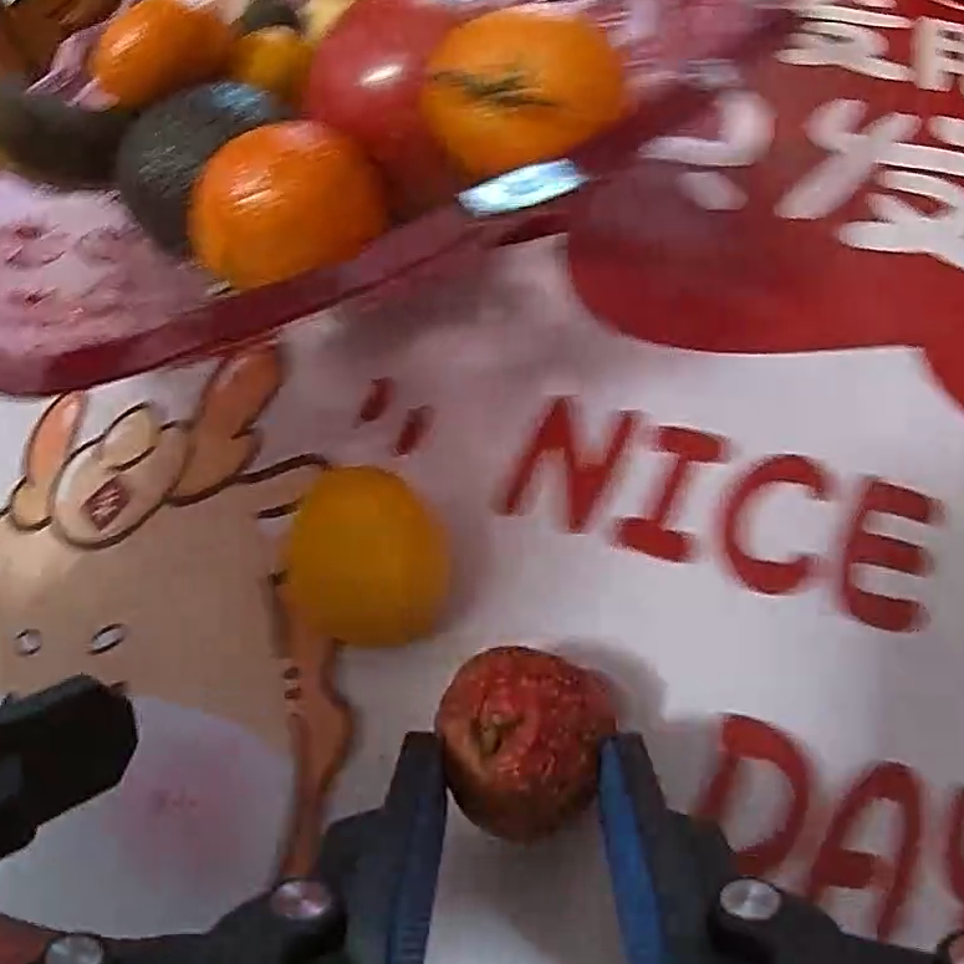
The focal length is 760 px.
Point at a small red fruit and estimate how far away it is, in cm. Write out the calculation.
Pixel: (526, 743)
Edges: (488, 834), (548, 653)
Size in the image = sqrt((548 - 488)**2 + (834 - 653)**2) = 191 px
Real size ~ 3.1 cm
Depth = focal length * real size / size in the image = 760 * 3.1 / 191 = 12.3 cm
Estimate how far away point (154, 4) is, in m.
0.167
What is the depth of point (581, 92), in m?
0.121
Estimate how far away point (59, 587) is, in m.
0.185
